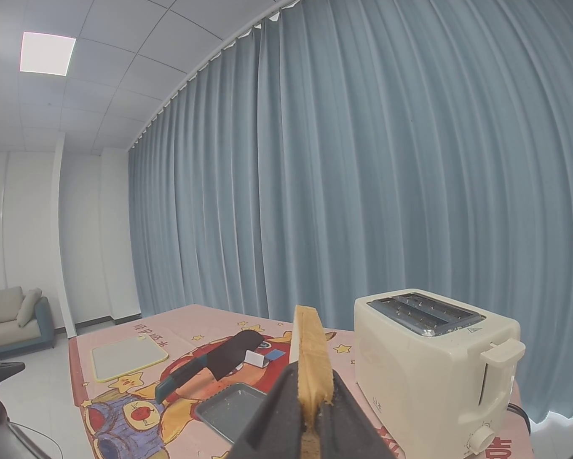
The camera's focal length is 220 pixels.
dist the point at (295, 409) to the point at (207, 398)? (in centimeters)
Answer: 38.3 cm
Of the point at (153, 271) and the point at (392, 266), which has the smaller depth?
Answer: The point at (392, 266)
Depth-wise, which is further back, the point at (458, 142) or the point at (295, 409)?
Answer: The point at (458, 142)
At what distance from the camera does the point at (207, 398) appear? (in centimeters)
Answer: 31.6 cm
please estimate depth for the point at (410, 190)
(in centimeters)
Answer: 88.7 cm
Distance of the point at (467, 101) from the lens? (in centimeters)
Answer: 70.7 cm
